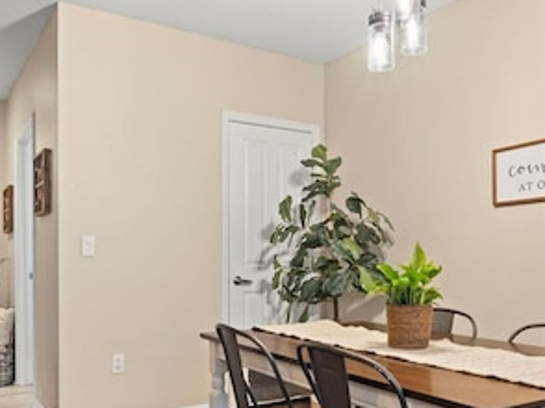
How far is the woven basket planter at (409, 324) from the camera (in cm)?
214.1
